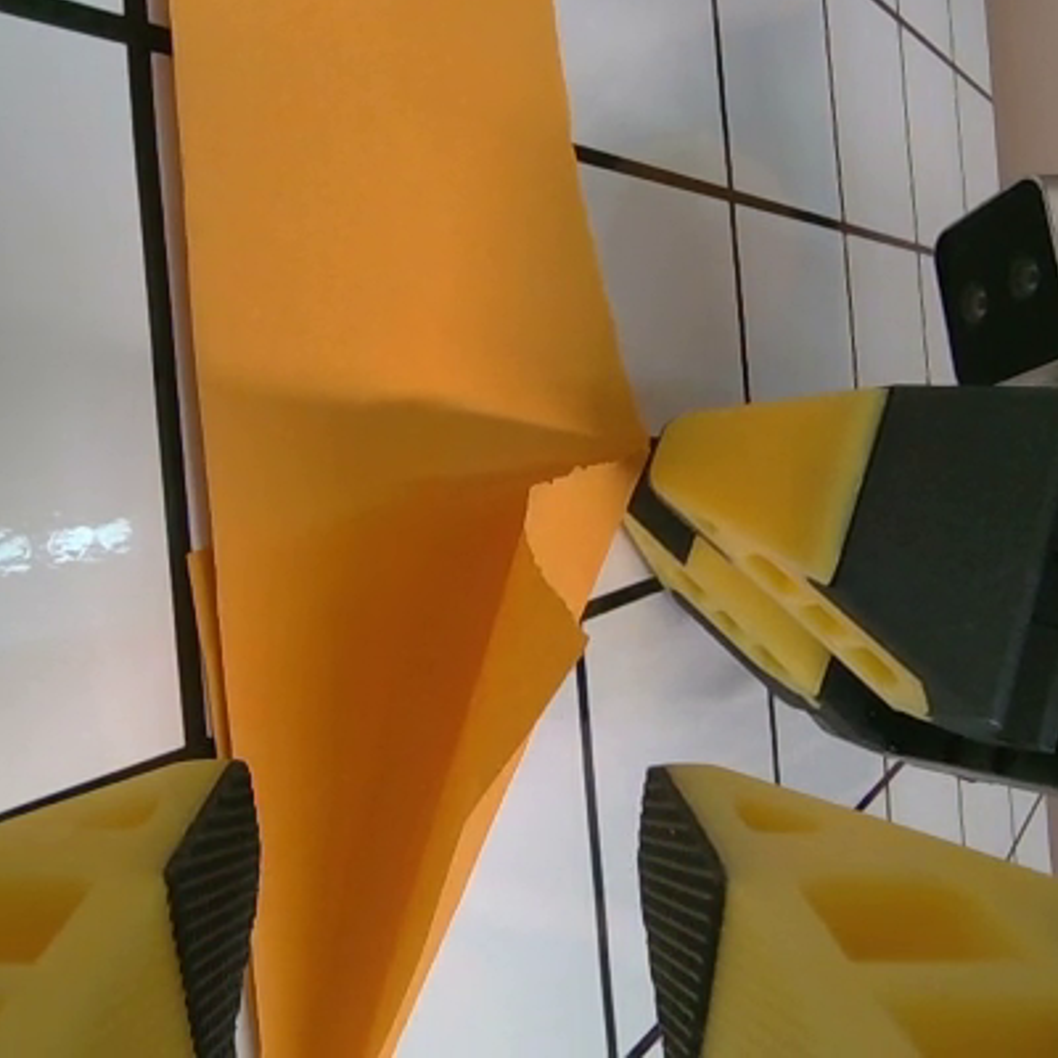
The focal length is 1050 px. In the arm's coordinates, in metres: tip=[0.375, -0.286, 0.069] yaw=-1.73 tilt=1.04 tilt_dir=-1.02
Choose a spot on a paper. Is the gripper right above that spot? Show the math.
Paper: pixel (424, 437)
Where the gripper would land: (71, 744)
Gap right in the picture ≈ 0.064 m
Gap up in the picture ≈ 0.046 m
Picture right, in the arm's axes = (cos(yaw), sin(yaw)) = (cos(-1.73), sin(-1.73)) = (-0.159, -0.987)
Picture up, in the arm's axes = (-sin(yaw), cos(yaw)) = (0.987, -0.159)
Move = gap right * picture right + gap up * picture up = 0.064 * (-0.159, -0.987) + 0.046 * (0.987, -0.159) = (0.035, -0.070) m
Goal = tip + move = (0.375, -0.286) + (0.035, -0.070) = (0.410, -0.356) m
Length of the move = sqrt(0.035^2 + (-0.070)^2) = 0.078 m
Lined up (within 0.02 m)? 0.078 >= 0.02, so no
